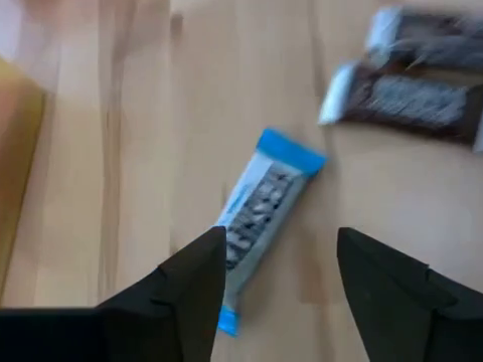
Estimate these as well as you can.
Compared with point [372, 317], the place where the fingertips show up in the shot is higher.
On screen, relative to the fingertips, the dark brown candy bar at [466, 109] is higher.
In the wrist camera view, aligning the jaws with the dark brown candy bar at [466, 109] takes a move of 8 cm to the right and 4 cm up.
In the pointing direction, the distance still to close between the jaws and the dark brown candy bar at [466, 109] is 4 cm.
